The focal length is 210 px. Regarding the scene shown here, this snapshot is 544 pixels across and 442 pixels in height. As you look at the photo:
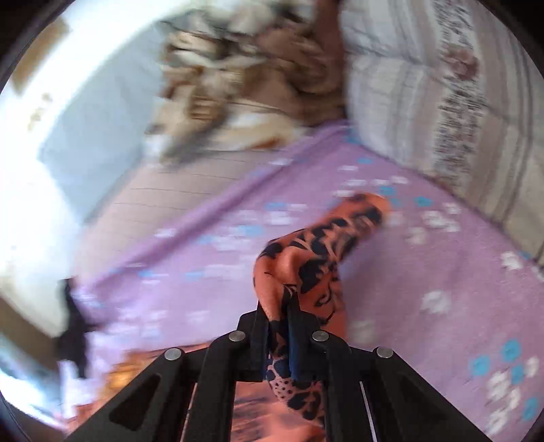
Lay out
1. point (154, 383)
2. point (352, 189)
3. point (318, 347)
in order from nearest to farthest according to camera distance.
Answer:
1. point (154, 383)
2. point (318, 347)
3. point (352, 189)

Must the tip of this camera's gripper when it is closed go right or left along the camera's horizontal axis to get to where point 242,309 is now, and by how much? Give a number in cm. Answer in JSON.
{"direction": "left", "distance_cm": 4.5}

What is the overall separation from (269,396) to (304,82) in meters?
0.452

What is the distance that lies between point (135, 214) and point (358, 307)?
0.447 m

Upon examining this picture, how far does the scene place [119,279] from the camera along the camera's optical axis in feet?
1.288

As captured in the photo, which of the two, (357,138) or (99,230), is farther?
(99,230)

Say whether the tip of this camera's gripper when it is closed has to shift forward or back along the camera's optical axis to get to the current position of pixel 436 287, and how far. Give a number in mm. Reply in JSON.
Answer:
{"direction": "forward", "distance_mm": 26}

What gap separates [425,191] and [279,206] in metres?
0.231

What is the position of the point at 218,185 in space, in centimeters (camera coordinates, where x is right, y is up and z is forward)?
(-10.5, 9.9, 36.7)

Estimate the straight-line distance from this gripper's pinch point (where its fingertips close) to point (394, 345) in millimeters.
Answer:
121

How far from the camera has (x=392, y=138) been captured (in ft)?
0.896

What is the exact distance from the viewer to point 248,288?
281 millimetres

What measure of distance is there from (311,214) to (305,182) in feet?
0.261

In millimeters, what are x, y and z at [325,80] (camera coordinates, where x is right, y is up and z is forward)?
(90, 285, 288)

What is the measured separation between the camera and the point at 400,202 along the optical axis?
23.5cm

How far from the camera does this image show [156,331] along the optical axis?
1.033 ft

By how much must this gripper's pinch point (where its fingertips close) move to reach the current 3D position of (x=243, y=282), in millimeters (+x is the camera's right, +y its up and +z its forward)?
(-46, -24, 163)

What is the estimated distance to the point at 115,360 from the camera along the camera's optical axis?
31.9 centimetres

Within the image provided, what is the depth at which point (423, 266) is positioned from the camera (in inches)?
6.91

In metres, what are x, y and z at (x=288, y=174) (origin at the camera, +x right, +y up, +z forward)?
(0.024, 0.116, 0.363)

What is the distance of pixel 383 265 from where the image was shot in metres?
0.201

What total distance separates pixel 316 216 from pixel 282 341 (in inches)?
9.03

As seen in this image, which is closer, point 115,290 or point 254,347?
point 254,347

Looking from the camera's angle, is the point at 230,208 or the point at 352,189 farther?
the point at 230,208

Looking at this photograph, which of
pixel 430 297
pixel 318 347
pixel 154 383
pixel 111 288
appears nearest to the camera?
pixel 154 383

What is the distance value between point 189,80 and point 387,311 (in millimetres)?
497

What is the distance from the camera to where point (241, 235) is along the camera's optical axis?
352 millimetres
